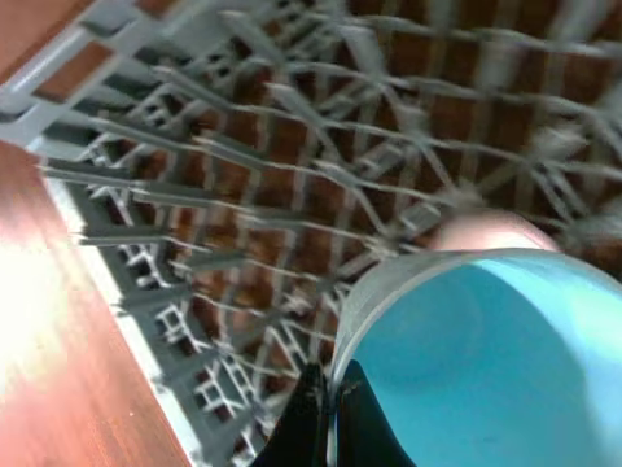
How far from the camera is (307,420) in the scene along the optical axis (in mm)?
67

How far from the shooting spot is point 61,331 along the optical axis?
405 mm

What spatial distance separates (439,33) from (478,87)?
0.05m

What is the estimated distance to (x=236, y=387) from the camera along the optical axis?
1.099ft

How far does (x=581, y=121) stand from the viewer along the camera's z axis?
0.26m

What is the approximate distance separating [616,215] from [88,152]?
0.40 meters

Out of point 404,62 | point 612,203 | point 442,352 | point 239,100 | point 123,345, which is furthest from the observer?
point 123,345

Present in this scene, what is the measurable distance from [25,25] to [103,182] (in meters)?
0.17

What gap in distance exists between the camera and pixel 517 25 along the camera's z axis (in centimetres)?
27.0

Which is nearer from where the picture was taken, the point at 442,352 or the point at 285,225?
the point at 442,352

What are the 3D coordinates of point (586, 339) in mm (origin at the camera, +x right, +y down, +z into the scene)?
(74, 28, 107)

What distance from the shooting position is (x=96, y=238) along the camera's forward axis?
0.942ft

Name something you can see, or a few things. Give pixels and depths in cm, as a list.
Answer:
- light-blue cup (518,357): 13.0 cm

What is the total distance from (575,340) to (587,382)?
1.1cm

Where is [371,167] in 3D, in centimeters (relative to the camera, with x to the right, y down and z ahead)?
(4.3, -4.6, 29.5)

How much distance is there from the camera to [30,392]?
41.6 centimetres

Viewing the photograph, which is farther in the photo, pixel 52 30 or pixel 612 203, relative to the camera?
pixel 52 30

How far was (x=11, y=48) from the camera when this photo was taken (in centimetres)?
38.7
